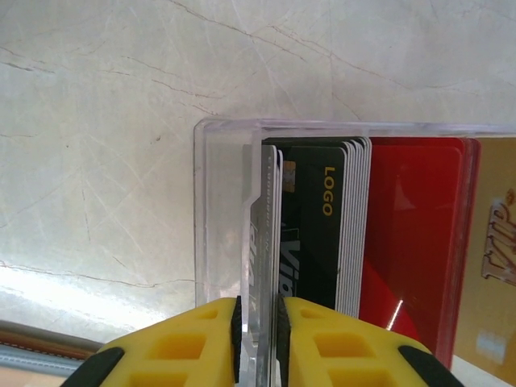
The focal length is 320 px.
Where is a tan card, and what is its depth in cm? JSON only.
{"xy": [493, 266], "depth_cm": 11.0}
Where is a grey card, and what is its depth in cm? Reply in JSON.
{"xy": [264, 235], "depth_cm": 9.1}
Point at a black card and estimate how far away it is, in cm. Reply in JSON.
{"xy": [318, 226], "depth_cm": 9.9}
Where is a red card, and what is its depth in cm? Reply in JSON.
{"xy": [411, 235], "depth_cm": 10.3}
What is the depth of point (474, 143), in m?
0.093
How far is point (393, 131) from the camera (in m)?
0.154
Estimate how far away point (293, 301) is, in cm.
8.4
